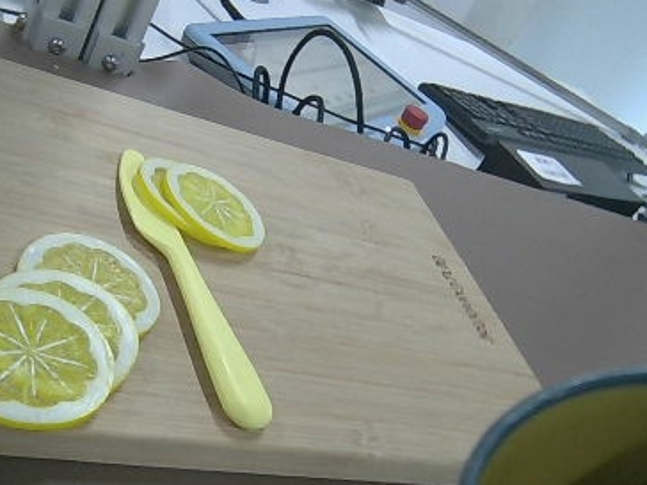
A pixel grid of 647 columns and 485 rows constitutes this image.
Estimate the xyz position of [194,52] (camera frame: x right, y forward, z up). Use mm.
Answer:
(-125, 812, 184)

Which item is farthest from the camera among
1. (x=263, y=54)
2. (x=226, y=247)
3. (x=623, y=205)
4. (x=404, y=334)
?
(x=623, y=205)

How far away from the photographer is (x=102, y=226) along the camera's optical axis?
0.353 meters

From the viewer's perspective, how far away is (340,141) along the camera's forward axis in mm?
599

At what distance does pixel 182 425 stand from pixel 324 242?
0.586 ft

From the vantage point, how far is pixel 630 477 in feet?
0.510

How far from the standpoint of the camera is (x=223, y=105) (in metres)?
0.538

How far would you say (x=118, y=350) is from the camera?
287mm

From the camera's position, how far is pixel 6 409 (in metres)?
0.244

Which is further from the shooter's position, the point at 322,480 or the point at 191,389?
the point at 322,480

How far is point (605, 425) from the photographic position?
14.9 centimetres

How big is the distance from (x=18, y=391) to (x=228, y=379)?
83 mm

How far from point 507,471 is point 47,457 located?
0.574ft

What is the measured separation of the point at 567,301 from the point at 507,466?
1.568 feet

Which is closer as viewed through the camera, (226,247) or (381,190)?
(226,247)

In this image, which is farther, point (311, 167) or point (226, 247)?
point (311, 167)

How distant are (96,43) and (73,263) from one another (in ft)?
0.664

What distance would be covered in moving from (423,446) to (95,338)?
15.3 cm

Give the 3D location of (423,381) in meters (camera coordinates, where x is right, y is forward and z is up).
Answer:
(0.047, 0.394, -0.066)

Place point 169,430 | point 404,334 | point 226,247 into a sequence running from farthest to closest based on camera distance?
point 404,334 → point 226,247 → point 169,430

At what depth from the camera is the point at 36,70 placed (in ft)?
1.391

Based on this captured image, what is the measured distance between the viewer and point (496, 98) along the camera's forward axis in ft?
4.111

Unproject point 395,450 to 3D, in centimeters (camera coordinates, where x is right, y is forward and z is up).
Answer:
(3.0, 34.2, -8.6)
